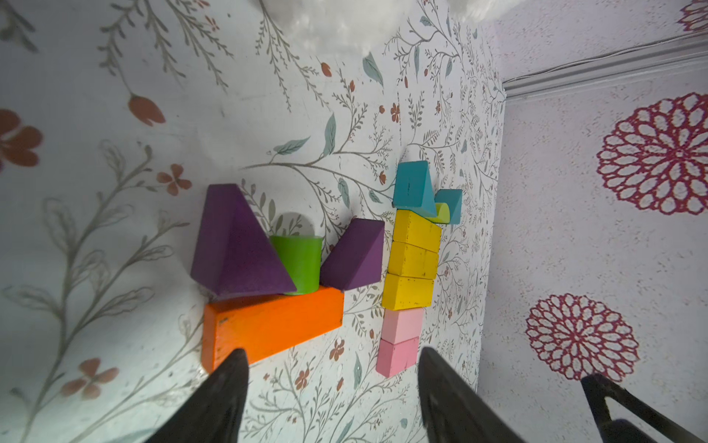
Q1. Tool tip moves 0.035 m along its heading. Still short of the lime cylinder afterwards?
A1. yes

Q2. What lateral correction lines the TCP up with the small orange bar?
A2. left: 0.035 m

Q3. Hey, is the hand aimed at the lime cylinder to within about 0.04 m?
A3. yes

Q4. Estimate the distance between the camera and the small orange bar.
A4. 0.119 m

